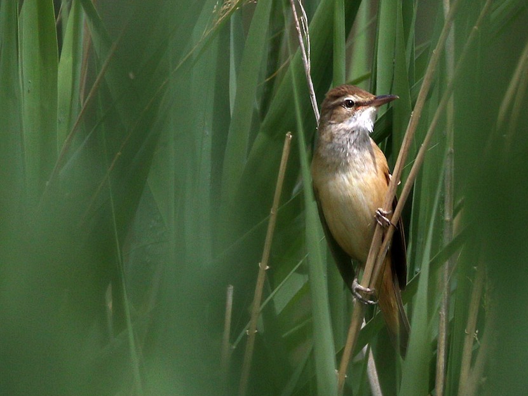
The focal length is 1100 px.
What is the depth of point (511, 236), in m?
0.29
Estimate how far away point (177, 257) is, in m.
0.32
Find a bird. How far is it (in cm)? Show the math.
Position in the image: (358, 199)
Edge pixels: (335, 87), (401, 355)
Apparent span = √((401 - 335)² + (355 - 87)²) = 276 px
Physical span ≈ 17.0 cm
Distance = focal length · physical span / apparent span = 1100 · 17.0 / 276 = 67.8 cm
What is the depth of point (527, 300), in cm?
28.5
